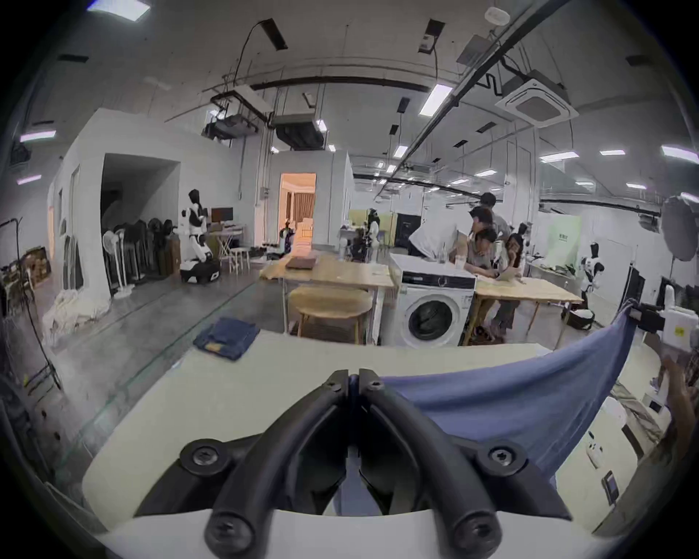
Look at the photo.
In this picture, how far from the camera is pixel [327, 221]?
Looks like 598.3 centimeters.

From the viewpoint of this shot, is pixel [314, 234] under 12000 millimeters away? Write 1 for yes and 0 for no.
1

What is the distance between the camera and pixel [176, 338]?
Close to 156.5 centimeters.

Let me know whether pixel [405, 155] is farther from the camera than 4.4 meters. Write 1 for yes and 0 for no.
1

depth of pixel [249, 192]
Maybe 503.4 centimeters.

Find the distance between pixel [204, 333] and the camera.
Somewhere near 80.1 centimeters.

